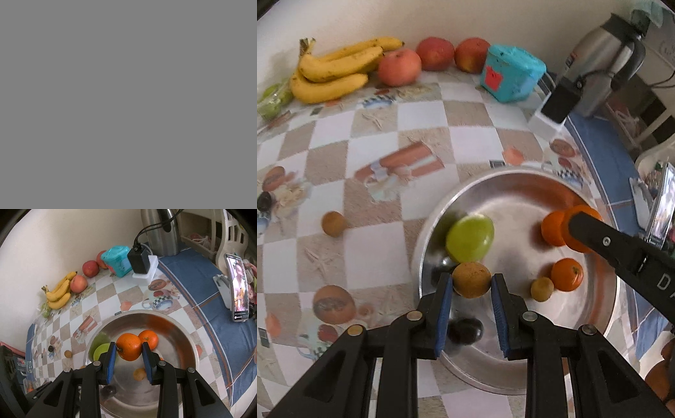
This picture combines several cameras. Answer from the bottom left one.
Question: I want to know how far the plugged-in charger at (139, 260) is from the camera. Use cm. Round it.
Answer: I'd say 20 cm.

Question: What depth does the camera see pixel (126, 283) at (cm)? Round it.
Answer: Maybe 29 cm.

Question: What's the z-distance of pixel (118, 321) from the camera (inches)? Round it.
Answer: Approximately 9 in.

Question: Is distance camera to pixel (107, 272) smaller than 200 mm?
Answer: no

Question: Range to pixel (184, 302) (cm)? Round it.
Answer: Its depth is about 20 cm.

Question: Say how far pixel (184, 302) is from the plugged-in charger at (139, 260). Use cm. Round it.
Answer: I'd say 15 cm.

